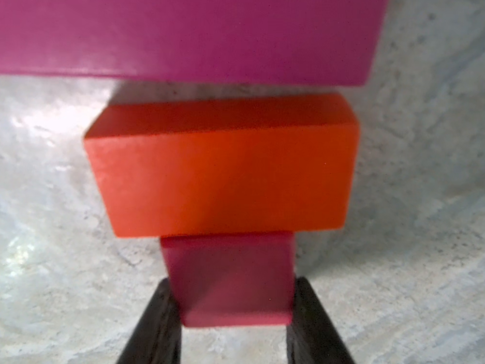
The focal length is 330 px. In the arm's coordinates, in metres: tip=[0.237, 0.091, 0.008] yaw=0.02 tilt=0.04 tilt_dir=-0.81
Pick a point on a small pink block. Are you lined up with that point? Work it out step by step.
Small pink block: pixel (227, 270)
Spot straight below the gripper: (231, 321)
Error right in the picture: about -0.001 m
Error up in the picture: about 0.025 m
Picture right, in the arm's axes = (cos(yaw), sin(yaw)) = (cos(0.02), sin(0.02)) = (1.000, 0.020)
Picture up, in the arm's axes = (-sin(yaw), cos(yaw)) = (-0.020, 1.000)
Move = error right * picture right + error up * picture up = -0.001 * (1.000, 0.020) + 0.025 * (-0.020, 1.000) = (-0.002, 0.025) m
New position = tip + move = (0.237, 0.091) + (-0.002, 0.025) = (0.235, 0.116) m
Length of the move = sqrt((-0.002)^2 + 0.025^2) = 0.025 m
Lined up (within 0.02 m)? 0.025 >= 0.02, so no
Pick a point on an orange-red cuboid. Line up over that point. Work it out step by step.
Orange-red cuboid: pixel (224, 174)
Spot straight below the gripper: (231, 321)
Error right in the picture: about -0.002 m
Error up in the picture: about 0.051 m
Picture right, in the arm's axes = (cos(yaw), sin(yaw)) = (cos(0.02), sin(0.02)) = (1.000, 0.020)
Picture up, in the arm's axes = (-sin(yaw), cos(yaw)) = (-0.020, 1.000)
Move = error right * picture right + error up * picture up = -0.002 * (1.000, 0.020) + 0.051 * (-0.020, 1.000) = (-0.003, 0.051) m
New position = tip + move = (0.237, 0.091) + (-0.003, 0.051) = (0.234, 0.142) m
Length of the move = sqrt((-0.003)^2 + 0.051^2) = 0.051 m
Already lined up (within 0.02 m)? 0.051 >= 0.02, so no
